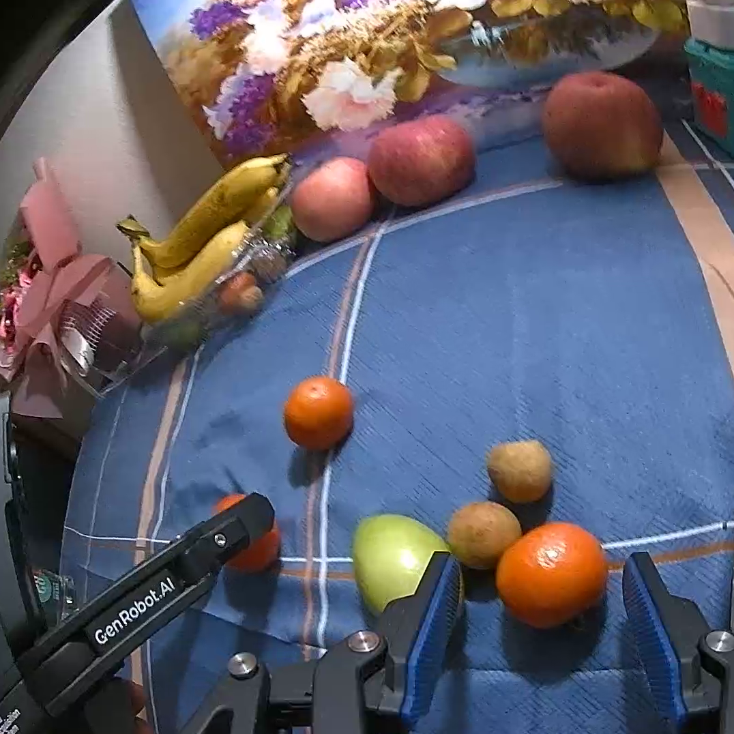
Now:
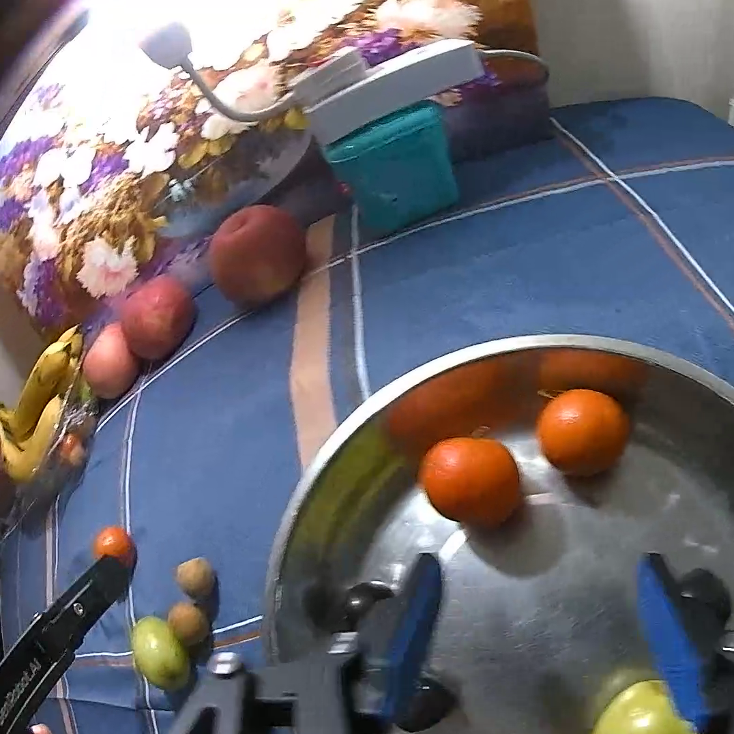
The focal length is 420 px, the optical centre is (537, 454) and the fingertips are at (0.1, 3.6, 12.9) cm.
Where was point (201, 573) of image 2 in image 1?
[545, 463]
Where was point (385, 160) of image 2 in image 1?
out of view
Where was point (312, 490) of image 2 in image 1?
out of view
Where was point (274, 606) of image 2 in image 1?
out of view
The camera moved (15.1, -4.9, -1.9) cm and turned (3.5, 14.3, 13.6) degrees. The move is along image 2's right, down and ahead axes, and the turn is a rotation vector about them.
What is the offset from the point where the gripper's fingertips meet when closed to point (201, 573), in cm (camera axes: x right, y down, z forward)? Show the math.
Same point in image 1: (545, 463)
Lens distortion: too large to triangulate
Depth ≈ 16.6 cm
Right of the camera ≈ -18.3 cm
Down from the camera ≈ 6.4 cm
From the fingertips = (right, down, depth) − fingertips = (-18.3, 6.4, 16.6) − (0.1, 3.6, 12.9) = (-18.4, 2.8, 3.7) cm
Between the fingers? no
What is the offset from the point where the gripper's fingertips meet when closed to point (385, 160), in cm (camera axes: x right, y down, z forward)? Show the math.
Same point in image 1: out of view, so can't triangulate
Depth ≈ 21.0 cm
Right of the camera ≈ -10.0 cm
Down from the camera ≈ -19.1 cm
From the fingertips = (right, down, depth) − fingertips = (-10.0, -19.1, 21.0) − (0.1, 3.6, 12.9) = (-10.1, -22.7, 8.1) cm
Between the fingers? no
